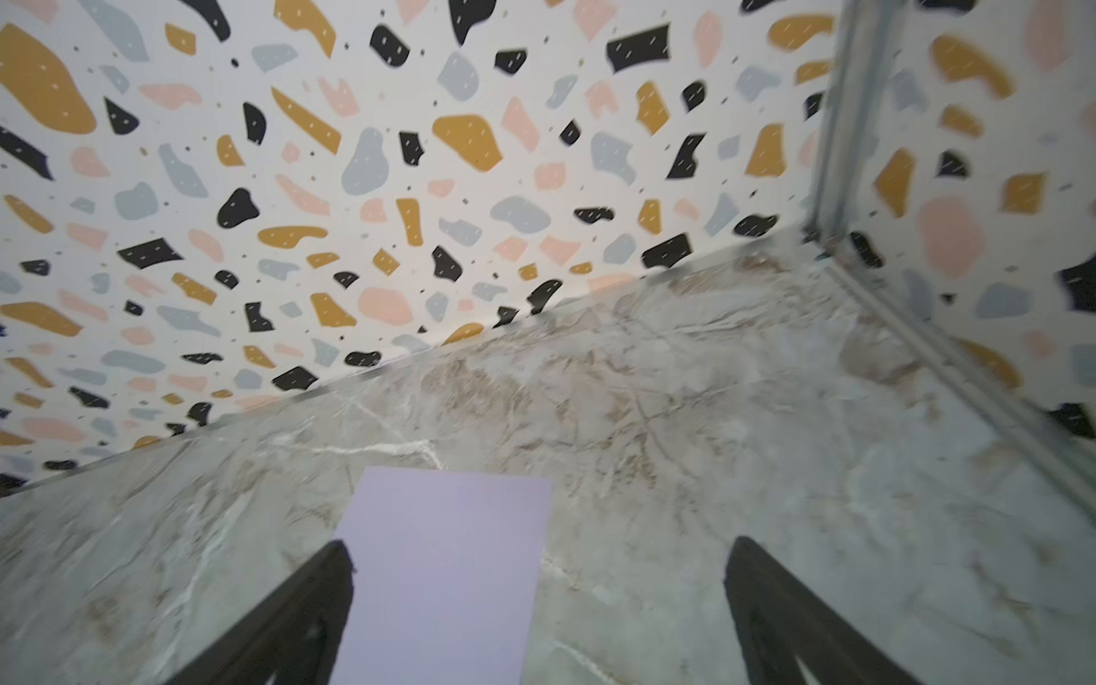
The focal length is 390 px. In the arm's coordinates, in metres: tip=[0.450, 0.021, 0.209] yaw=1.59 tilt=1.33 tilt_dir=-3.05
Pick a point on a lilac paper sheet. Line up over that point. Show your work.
Lilac paper sheet: at (443, 534)
Going straight down, the gripper lands: below the image
Gap right in the image: about -0.133 m
Gap up in the image: about 0.101 m
Image right, in the arm's axes = (cos(yaw), sin(yaw)) = (cos(1.59), sin(1.59)) = (-0.019, 1.000)
Image up, in the arm's axes = (-sin(yaw), cos(yaw)) = (-1.000, -0.019)
Move = gap right * image right + gap up * image up = -0.133 * (-0.019, 1.000) + 0.101 * (-1.000, -0.019) = (-0.098, -0.135) m
Goal = tip + move = (0.450, 0.021) + (-0.098, -0.135) = (0.352, -0.114) m
Length of the move = sqrt((-0.098)^2 + (-0.135)^2) = 0.167 m
Lined up already (within 0.02 m)? 0.167 >= 0.02, so no
